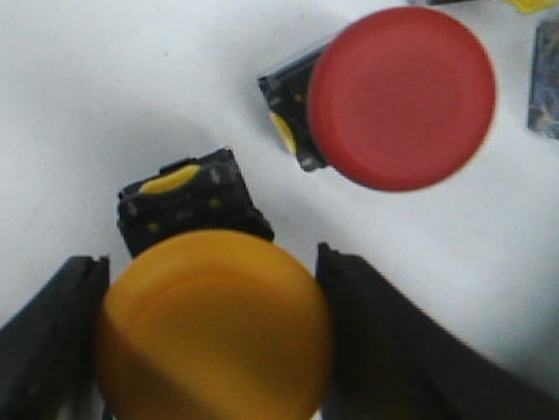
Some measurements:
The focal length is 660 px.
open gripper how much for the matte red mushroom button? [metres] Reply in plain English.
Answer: Best guess: 0.037 m.
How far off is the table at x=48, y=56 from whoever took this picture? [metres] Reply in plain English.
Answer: I'd estimate 0.202 m.
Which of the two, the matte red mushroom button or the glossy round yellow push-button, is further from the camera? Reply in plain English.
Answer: the matte red mushroom button
